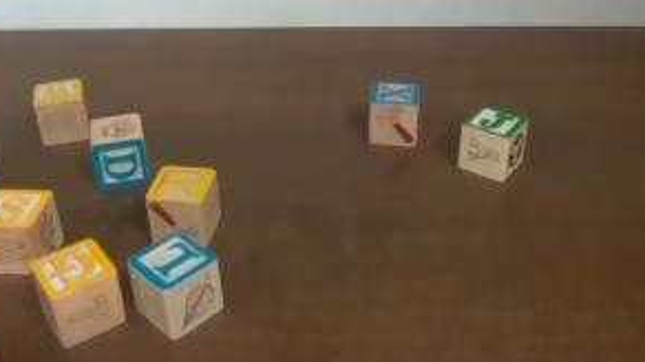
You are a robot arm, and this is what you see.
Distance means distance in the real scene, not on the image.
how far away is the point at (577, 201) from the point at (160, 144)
26 centimeters
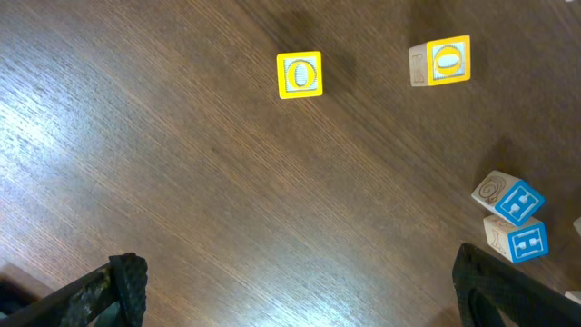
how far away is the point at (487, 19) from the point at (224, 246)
29 centimeters
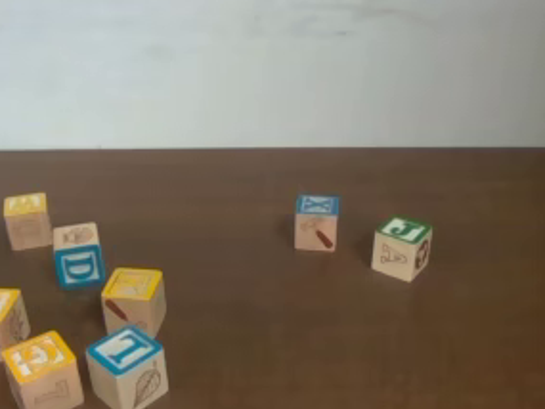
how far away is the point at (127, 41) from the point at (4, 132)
16 centimeters
